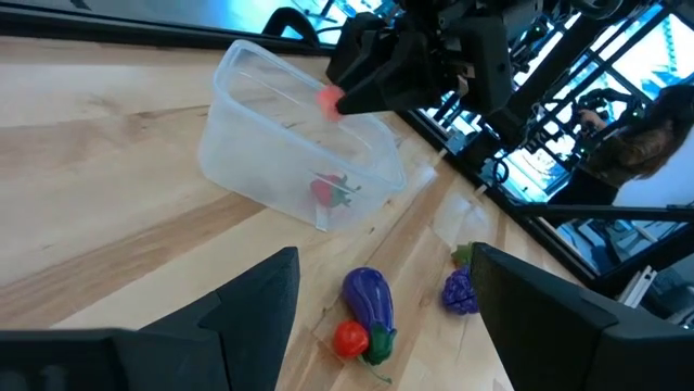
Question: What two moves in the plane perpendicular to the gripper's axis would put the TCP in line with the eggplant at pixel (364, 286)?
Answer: 0.1cm to the right; 10.6cm down

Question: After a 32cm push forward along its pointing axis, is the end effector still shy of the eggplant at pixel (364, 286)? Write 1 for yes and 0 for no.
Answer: 0

